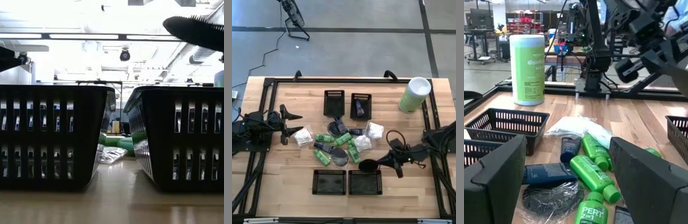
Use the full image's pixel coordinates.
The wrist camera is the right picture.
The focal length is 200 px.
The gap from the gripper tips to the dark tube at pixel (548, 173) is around 22.8 centimeters.
